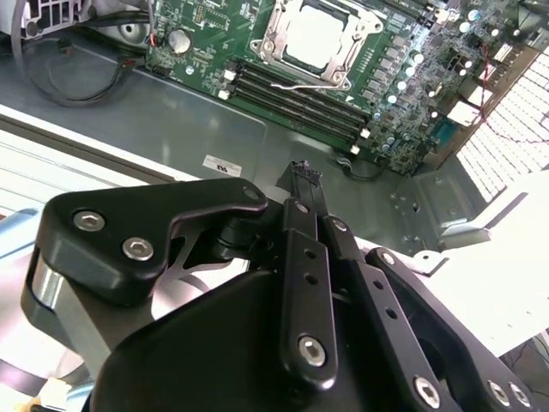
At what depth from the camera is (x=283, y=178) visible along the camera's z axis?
16.0 cm

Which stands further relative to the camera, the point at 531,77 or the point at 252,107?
the point at 252,107

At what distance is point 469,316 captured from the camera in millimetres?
546

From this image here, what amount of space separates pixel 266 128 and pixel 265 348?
29.6 cm

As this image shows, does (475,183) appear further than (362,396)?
Yes

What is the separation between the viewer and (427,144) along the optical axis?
0.345m

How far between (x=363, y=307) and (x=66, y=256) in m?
0.070

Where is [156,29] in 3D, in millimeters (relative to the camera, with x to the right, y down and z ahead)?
(-108, -161, 313)

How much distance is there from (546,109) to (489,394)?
0.238 metres

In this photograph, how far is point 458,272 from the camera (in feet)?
0.836

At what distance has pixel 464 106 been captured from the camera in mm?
296

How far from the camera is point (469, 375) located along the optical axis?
83 mm

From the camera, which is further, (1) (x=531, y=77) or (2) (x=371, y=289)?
(1) (x=531, y=77)

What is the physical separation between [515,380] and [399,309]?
0.113ft

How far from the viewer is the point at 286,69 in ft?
1.042

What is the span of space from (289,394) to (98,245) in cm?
4.8

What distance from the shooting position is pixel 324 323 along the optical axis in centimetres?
7.2

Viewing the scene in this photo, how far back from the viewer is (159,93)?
0.319 m

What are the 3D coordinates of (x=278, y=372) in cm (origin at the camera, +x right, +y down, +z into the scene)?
(0.1, 3.1, 6.1)

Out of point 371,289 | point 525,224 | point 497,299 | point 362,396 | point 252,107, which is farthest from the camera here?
point 497,299

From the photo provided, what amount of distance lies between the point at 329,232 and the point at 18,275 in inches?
10.23

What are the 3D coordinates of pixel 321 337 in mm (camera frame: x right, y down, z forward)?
(10, 27, 68)

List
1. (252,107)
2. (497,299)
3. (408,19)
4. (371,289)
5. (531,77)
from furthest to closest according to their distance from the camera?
(497,299)
(252,107)
(408,19)
(531,77)
(371,289)
